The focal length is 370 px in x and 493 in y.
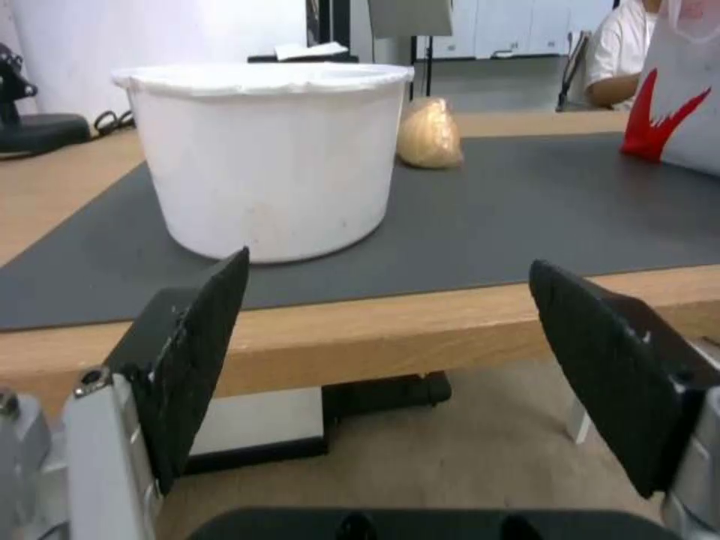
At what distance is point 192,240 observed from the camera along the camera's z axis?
0.263 m

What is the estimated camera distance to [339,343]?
214 mm

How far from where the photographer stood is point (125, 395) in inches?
2.98

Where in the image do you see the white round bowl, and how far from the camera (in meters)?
(262, 158), 0.225 meters

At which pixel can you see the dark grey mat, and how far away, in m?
(525,210), 0.353 m

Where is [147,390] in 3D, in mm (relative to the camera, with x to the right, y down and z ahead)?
(-46, 19, 78)

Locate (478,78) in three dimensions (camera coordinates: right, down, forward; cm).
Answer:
(98.2, -119.3, 298.8)

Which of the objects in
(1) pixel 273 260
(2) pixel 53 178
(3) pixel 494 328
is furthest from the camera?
(2) pixel 53 178

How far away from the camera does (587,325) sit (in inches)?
3.69

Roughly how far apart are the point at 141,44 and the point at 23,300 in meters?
0.645

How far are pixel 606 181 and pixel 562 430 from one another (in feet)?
3.336

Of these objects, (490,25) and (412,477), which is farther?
(490,25)

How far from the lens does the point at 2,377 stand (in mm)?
192

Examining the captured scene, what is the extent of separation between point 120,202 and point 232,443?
87.2cm

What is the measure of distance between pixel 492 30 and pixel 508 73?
0.356 meters

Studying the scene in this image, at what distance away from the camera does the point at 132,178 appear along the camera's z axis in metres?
0.427

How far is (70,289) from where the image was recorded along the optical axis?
241mm

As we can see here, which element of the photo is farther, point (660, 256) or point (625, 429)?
point (660, 256)

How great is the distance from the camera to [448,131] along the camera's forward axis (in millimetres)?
443
